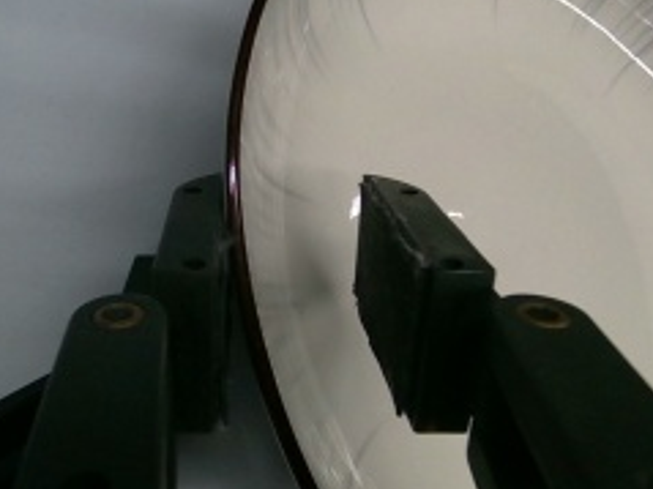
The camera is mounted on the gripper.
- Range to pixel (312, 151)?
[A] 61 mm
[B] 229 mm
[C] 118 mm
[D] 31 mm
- [C] 118 mm
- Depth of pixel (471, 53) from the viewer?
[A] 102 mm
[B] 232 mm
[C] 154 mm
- [C] 154 mm
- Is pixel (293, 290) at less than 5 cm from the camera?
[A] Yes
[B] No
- [B] No
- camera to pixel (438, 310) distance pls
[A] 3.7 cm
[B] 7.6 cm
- [B] 7.6 cm
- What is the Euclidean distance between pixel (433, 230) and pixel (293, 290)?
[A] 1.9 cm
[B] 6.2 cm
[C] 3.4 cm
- [C] 3.4 cm
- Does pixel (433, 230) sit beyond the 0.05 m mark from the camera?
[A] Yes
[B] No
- [A] Yes
